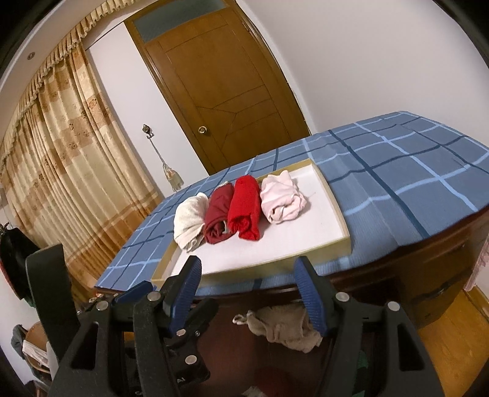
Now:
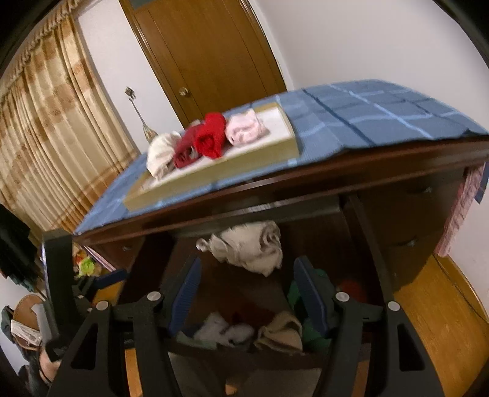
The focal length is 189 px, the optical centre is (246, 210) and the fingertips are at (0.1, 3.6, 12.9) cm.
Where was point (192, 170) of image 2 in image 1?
[230, 259]
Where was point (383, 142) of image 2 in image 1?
[434, 229]
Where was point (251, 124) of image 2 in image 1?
[291, 200]
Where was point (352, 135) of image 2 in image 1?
[402, 217]
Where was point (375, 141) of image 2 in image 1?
[426, 228]
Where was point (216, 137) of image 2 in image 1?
[253, 216]
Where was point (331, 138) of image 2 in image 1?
[382, 225]
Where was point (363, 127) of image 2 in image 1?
[411, 203]
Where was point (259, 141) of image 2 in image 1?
[299, 218]
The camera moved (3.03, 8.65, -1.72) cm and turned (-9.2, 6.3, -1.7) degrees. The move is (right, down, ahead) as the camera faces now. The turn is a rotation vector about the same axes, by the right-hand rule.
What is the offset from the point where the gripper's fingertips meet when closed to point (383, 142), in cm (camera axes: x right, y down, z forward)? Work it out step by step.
Same point in image 1: (434, 229)
Lens distortion: too large to triangulate
Depth ≈ 17.0 cm
Right of the camera ≈ 16.3 cm
Down from the camera ≈ -8.1 cm
From the fingertips = (right, down, depth) - fingertips = (16.3, -8.1, 17.0) - (0.1, 3.6, 12.9) = (16.2, -11.7, 4.1) cm
Is that point where the fingertips would close? no
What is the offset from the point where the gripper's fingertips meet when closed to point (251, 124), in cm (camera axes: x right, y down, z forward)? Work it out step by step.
Same point in image 1: (291, 200)
Lens distortion: too large to triangulate
Depth ≈ 30.1 cm
Right of the camera ≈ 0.8 cm
Down from the camera ≈ -14.9 cm
From the fingertips = (right, down, depth) - fingertips = (0.8, -14.9, 30.1) - (0.1, 3.6, 12.9) = (0.7, -18.5, 17.2) cm
Is that point where the fingertips would close? no
